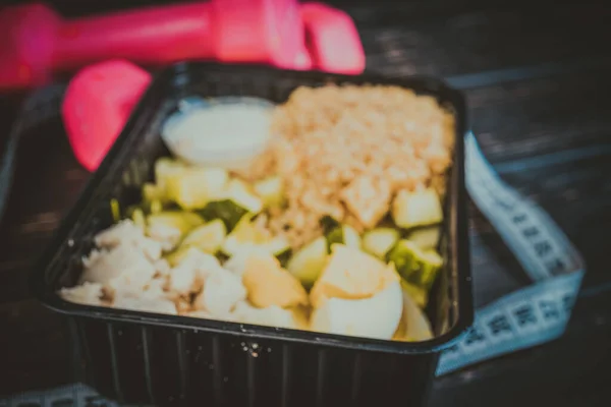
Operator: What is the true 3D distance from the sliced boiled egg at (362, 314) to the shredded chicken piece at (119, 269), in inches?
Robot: roughly 4.3in
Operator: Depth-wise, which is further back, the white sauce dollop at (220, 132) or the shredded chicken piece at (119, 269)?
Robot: The white sauce dollop, it's more distant.
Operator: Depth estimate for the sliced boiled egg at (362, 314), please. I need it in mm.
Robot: That's 427mm.
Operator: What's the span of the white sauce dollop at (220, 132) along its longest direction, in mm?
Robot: About 59mm, I think.
